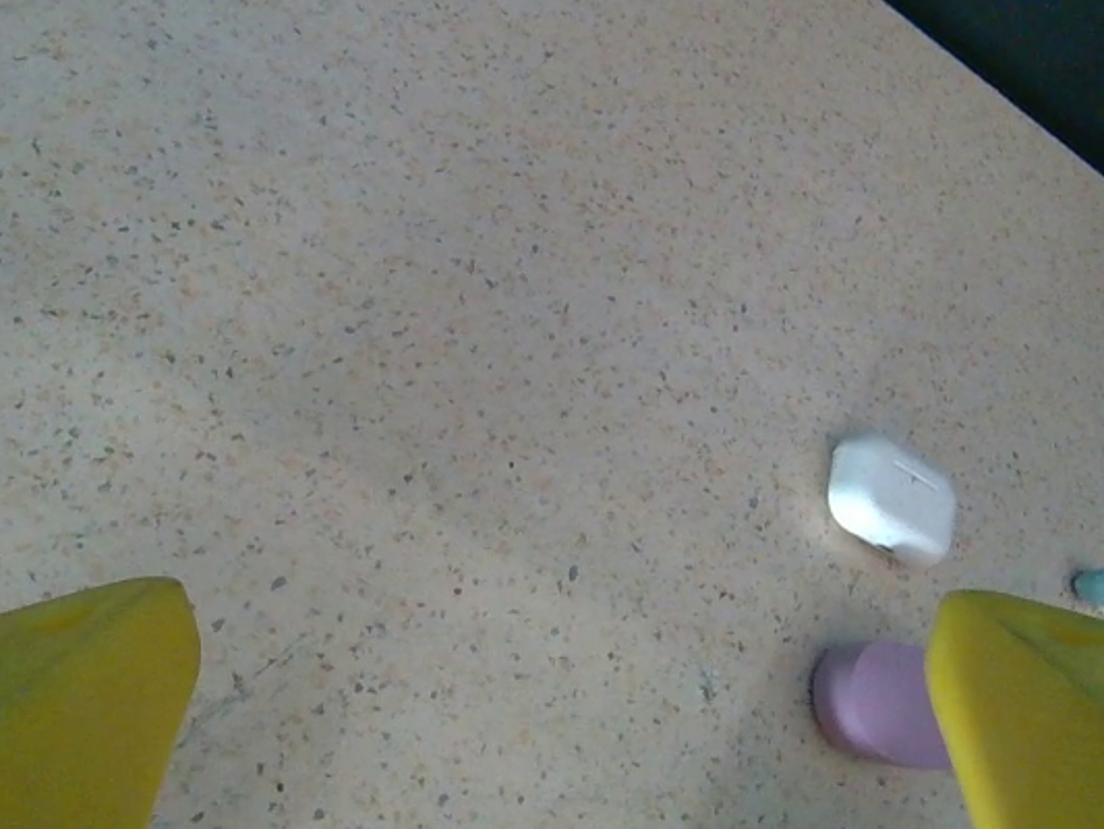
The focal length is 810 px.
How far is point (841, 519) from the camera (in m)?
0.320
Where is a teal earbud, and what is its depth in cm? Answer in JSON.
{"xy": [1098, 587], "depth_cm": 37.2}
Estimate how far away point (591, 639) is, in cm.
26.6
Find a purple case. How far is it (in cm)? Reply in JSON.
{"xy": [879, 701], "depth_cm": 27.7}
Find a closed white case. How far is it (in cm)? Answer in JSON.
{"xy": [895, 498], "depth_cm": 32.0}
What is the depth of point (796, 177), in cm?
39.6
